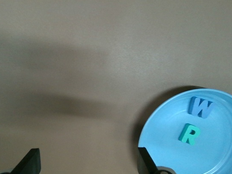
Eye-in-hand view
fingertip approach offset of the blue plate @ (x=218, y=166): 11.8 centimetres
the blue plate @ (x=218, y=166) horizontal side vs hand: right
